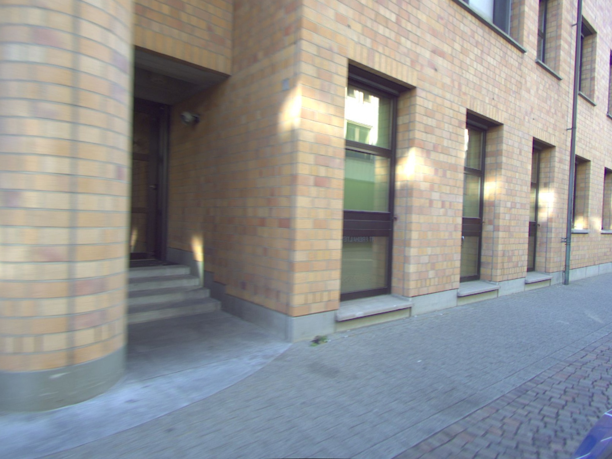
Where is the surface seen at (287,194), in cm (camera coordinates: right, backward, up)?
(-22, -460, 41)

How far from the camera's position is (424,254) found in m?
6.04

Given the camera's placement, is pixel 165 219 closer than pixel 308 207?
No

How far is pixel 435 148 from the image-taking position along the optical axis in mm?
6129

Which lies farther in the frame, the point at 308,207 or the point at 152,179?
the point at 152,179

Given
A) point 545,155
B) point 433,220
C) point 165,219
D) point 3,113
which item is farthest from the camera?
point 545,155

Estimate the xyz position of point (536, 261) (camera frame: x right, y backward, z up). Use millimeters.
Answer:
(6078, -9926, -807)

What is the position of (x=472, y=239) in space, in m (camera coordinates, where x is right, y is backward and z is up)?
(3.61, -8.16, -0.20)

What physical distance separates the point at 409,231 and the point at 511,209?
358 centimetres

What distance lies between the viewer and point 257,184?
16.5 feet

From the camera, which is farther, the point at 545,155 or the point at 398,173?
the point at 545,155

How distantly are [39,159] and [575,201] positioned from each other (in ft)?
37.5

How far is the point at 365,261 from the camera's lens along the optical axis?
5997mm

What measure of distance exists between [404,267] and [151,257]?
193 inches

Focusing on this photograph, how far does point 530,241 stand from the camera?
8.61 m

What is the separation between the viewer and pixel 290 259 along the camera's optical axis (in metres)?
4.52

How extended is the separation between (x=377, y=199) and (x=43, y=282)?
4.45 m

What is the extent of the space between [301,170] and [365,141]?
167cm

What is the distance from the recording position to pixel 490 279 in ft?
25.9

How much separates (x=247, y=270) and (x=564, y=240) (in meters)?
9.14

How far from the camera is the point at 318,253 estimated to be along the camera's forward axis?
4.66 meters

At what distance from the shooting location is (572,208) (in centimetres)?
1178

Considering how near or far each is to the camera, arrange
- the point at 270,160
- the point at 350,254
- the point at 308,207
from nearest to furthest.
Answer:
the point at 308,207, the point at 270,160, the point at 350,254
